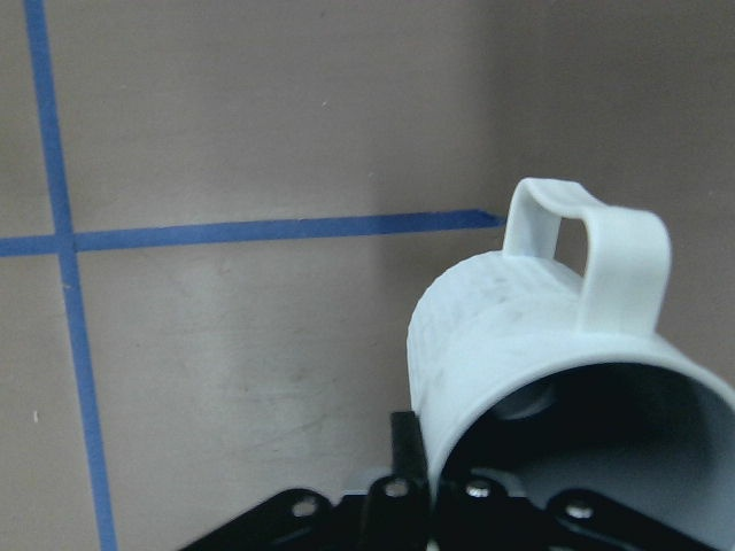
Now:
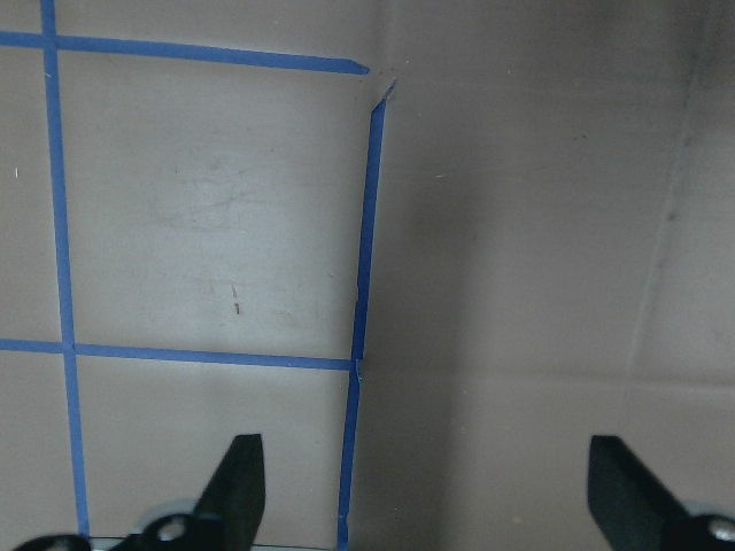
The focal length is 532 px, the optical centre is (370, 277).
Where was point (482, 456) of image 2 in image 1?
out of view
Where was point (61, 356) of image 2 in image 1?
out of view
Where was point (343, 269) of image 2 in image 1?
hidden
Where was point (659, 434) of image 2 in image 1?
out of view
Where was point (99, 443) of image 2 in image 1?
out of view
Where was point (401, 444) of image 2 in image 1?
out of view
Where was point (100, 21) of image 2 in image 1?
[130, 208]
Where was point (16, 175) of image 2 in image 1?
[37, 417]
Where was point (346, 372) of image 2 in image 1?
out of view
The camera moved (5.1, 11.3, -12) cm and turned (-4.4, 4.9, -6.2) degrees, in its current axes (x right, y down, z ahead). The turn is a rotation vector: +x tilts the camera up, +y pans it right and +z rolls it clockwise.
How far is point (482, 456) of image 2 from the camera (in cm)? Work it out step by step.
Same point in image 1: out of view, so can't triangulate
Depth by eye ≈ 48.3 cm
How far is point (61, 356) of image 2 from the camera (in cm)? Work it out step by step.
Same point in image 1: out of view, so can't triangulate
Depth by eye ≈ 44.4 cm
